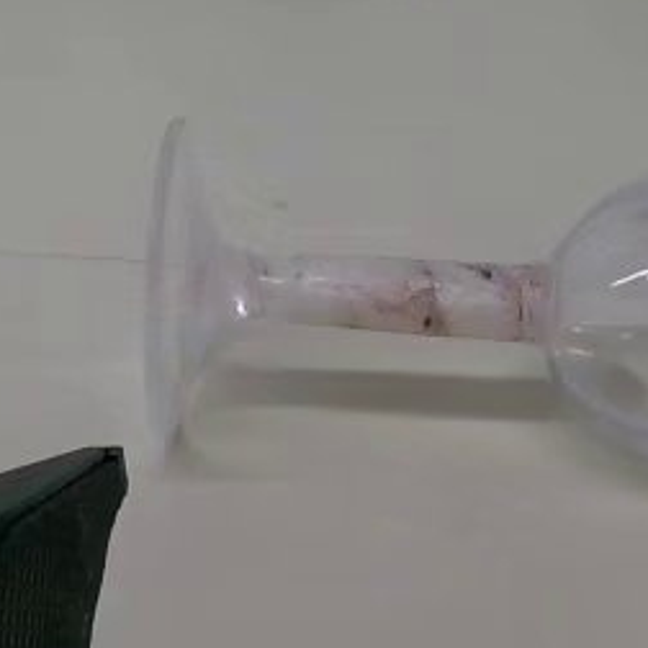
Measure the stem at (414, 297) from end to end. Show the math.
True size ≈ 6.2 cm
Edge pixels: (257, 289), (542, 304)
Size in pixels = √((542 - 257)² + (304 - 289)²) = 285 px
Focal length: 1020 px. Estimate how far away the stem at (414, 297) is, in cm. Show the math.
Distance from the camera = focal length · true size / size in pixels = 1020 · 6.2 / 285 = 22.2 cm
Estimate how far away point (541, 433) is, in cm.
24.0
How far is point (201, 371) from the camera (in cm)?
24.8
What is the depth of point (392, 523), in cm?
21.3
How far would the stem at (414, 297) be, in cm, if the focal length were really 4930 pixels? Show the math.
Distance from the camera = focal length · true size / size in pixels = 4930 · 6.2 / 285 = 107.2 cm
